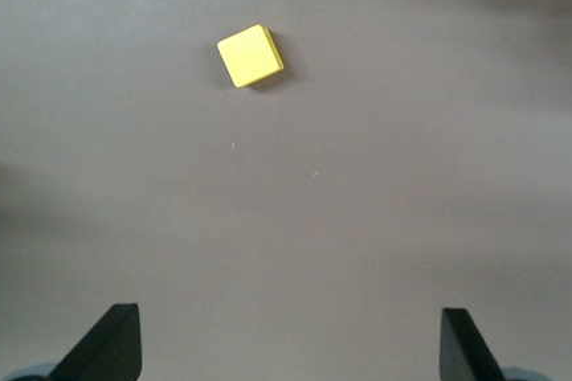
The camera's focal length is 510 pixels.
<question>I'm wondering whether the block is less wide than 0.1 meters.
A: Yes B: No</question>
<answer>A</answer>
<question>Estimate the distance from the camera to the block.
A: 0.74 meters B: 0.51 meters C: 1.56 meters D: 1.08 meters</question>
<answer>B</answer>
